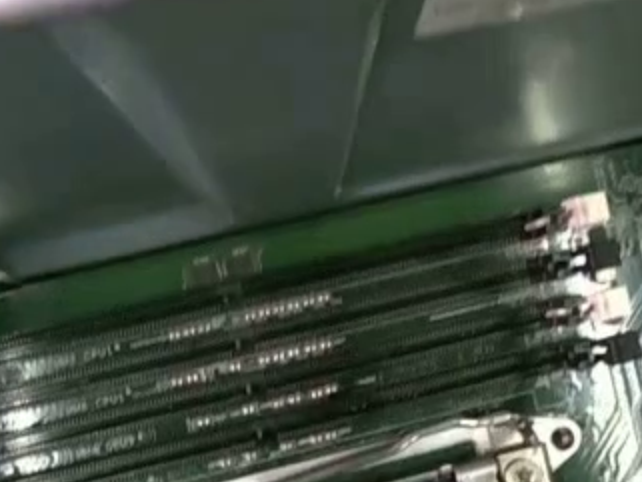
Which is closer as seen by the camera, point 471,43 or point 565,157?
point 471,43

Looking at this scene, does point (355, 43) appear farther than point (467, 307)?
No

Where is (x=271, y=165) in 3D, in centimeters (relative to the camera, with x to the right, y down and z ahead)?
(-0.7, -1.1, 12.5)

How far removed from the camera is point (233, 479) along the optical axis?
0.174 meters

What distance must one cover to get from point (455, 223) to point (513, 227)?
0.013 meters

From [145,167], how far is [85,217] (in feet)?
0.108

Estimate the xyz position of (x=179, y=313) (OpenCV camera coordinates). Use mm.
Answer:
(-31, 16, 177)

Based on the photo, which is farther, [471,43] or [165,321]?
[165,321]

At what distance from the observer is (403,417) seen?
0.576 feet

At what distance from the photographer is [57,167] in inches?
4.06

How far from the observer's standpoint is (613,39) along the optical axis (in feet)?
0.322

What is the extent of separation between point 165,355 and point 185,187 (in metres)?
0.059

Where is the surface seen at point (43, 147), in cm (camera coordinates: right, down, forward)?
(-3.1, -1.0, 9.3)

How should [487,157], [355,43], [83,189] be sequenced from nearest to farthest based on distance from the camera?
[355,43]
[83,189]
[487,157]

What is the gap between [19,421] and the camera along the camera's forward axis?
17.3 centimetres

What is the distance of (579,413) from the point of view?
0.178m

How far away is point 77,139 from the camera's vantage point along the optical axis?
0.092m

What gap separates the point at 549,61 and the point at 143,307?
0.356 feet

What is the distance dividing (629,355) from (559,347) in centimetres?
1.7

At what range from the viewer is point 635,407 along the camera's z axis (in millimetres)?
179

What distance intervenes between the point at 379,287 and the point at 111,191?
7.4 centimetres

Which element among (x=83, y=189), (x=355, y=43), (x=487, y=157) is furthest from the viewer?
(x=487, y=157)

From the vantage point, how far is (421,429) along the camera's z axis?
0.573ft
